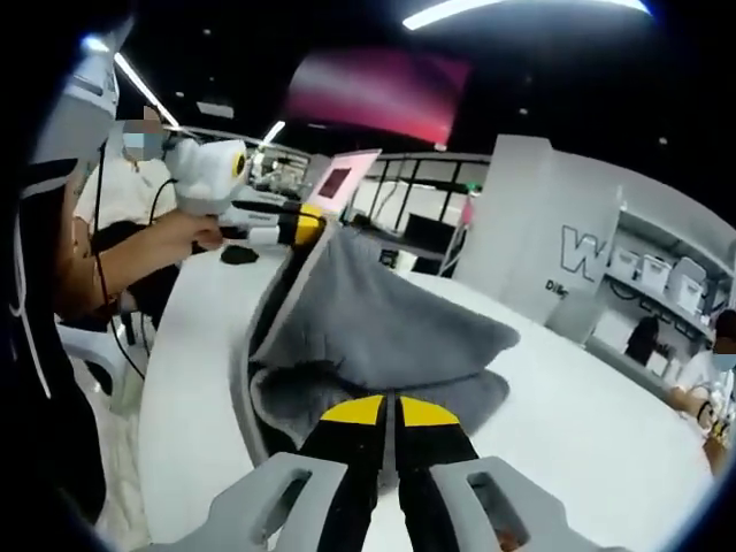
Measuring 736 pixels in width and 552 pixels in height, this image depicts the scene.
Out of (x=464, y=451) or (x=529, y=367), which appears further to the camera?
(x=529, y=367)

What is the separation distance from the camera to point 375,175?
17.794ft

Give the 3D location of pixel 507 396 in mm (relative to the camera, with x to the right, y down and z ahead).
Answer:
(193, 167, 308)

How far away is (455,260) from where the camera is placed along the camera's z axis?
3108mm

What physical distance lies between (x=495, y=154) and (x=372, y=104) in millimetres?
2946

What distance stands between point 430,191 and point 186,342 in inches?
184.28

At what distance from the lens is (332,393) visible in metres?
0.21

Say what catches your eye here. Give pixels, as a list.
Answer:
- grey towel (380,328)
- white desk (587,426)

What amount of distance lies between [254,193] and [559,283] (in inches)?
116.12

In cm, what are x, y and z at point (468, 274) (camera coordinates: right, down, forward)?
(113.0, -14.8, 299.8)

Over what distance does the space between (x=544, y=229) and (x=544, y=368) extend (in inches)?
102.40

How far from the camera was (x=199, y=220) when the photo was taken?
0.19m

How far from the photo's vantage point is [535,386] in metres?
0.35

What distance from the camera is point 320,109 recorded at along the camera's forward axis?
2.029 feet

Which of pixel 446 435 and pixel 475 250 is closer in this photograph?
pixel 446 435

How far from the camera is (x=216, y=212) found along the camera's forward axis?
187 millimetres

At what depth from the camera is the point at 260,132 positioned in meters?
4.19

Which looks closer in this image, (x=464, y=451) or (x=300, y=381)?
(x=464, y=451)
